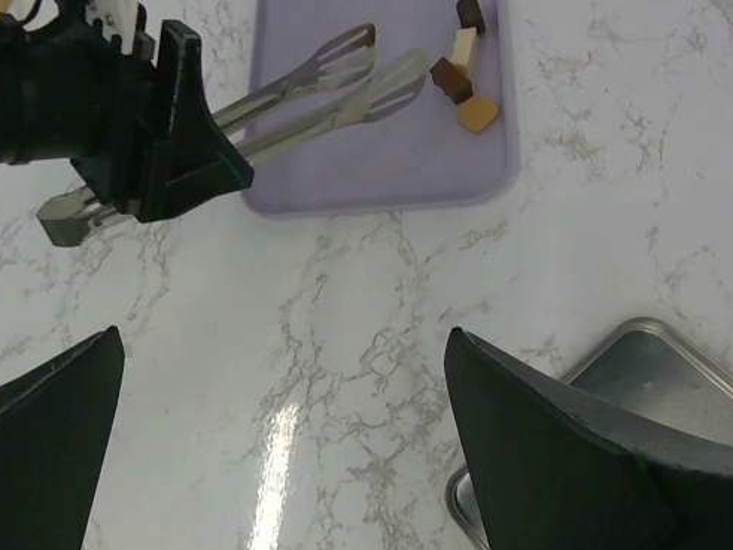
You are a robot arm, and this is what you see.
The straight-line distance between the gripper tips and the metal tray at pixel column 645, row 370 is 32.1 cm.
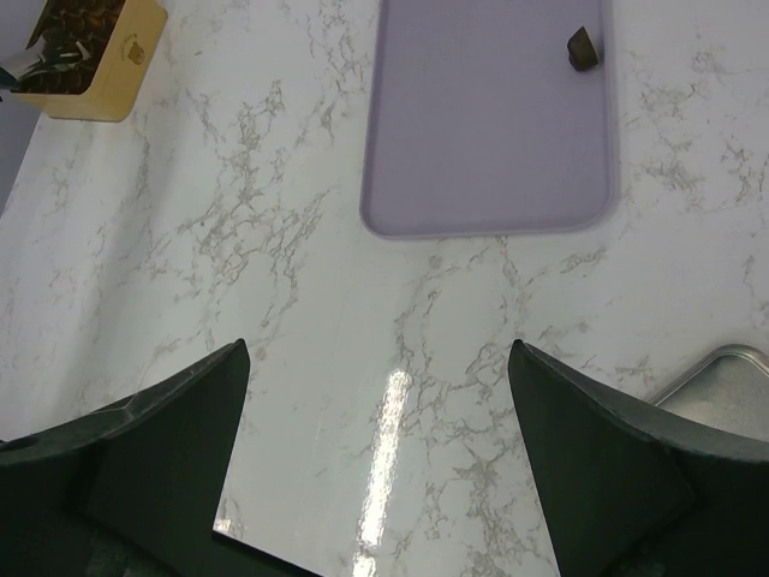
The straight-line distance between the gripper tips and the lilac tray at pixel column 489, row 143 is 33.6 cm.
